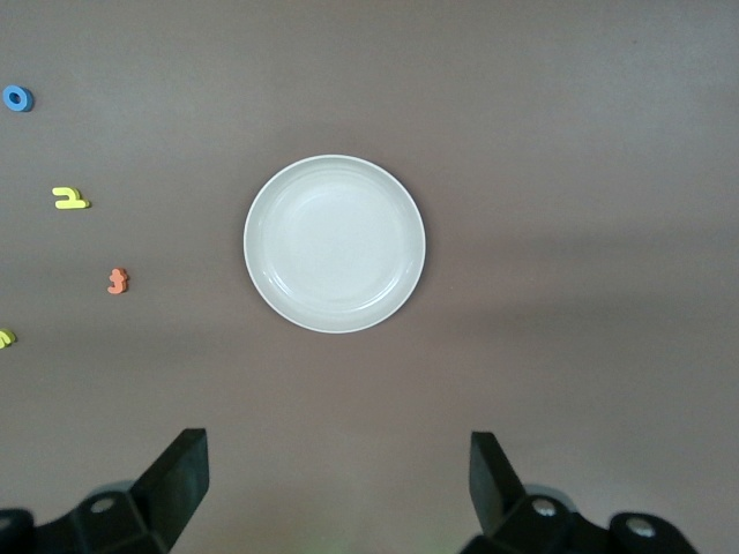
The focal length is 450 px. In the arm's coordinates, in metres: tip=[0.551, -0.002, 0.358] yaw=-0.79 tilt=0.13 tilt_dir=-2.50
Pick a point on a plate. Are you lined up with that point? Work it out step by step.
Plate: at (335, 237)
Going straight down, the gripper lands at: (365, 255)
Gap right in the picture: about -0.033 m
Gap up in the picture: about 0.022 m
Picture right, in the arm's axes = (cos(yaw), sin(yaw)) = (cos(-0.79), sin(-0.79)) = (0.704, -0.710)
Picture up, in the arm's axes = (-sin(yaw), cos(yaw)) = (0.710, 0.704)
Move = gap right * picture right + gap up * picture up = -0.033 * (0.704, -0.710) + 0.022 * (0.710, 0.704) = (-0.008, 0.039) m
New position = tip + move = (0.551, -0.002) + (-0.008, 0.039) = (0.543, 0.037) m
Distance to move = sqrt((-0.008)^2 + 0.039^2) = 0.040 m
Lined up (within 0.02 m)? 0.040 >= 0.02, so no
